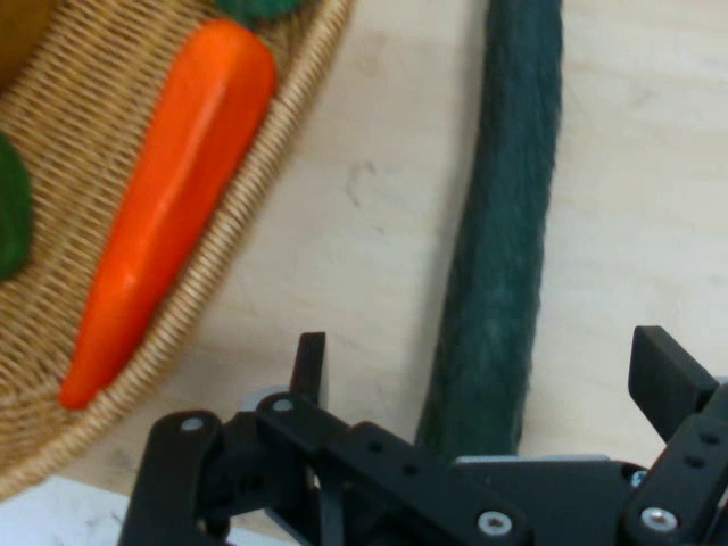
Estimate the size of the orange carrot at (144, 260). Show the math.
Actual span ≈ 17.0 cm
Edges: (82, 406), (244, 29)
Span in pixels = √((244 - 82)² + (406 - 29)²) = 410 px
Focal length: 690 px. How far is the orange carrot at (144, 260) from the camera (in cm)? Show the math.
Depth = focal length × actual span / span in pixels = 690 × 17.0 / 410 = 28.6 cm
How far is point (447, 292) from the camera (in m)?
0.29
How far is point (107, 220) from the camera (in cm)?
31.8
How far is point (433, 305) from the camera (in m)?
0.30
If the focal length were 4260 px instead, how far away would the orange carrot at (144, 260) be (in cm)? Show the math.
Depth = focal length × actual span / span in pixels = 4260 × 17.0 / 410 = 176.6 cm
